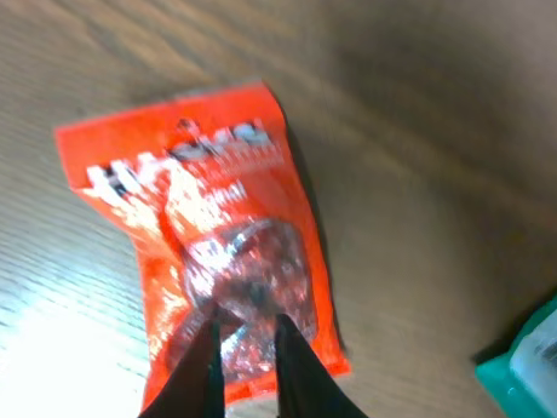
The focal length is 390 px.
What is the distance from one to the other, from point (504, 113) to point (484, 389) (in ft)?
0.530

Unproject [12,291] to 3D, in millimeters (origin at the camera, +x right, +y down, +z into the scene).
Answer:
(-139, 43, 191)

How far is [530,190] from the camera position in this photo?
247mm

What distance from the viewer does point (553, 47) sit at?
25.2 centimetres

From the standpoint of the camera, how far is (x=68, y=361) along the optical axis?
0.642ft

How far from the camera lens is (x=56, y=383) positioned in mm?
194

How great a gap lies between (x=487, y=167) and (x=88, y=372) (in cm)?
25.1

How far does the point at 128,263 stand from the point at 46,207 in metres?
0.052

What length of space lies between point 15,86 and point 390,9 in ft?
0.702

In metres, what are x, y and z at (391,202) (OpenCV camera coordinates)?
(0.064, -0.003, 0.231)

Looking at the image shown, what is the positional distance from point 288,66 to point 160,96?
0.073 m

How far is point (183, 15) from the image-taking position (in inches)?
8.31

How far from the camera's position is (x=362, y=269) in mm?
227

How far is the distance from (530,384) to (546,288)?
0.182 ft

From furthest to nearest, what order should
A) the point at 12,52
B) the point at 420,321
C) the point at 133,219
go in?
1. the point at 420,321
2. the point at 12,52
3. the point at 133,219

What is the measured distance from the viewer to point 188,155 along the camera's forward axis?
171 millimetres

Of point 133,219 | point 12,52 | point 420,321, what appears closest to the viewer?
point 133,219

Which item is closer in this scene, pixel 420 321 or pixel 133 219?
pixel 133 219

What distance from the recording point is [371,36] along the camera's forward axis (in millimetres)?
231

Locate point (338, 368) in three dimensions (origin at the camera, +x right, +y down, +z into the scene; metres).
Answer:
(0.032, 0.088, 0.221)

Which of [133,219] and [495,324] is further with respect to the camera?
[495,324]

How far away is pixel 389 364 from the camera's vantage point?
228mm
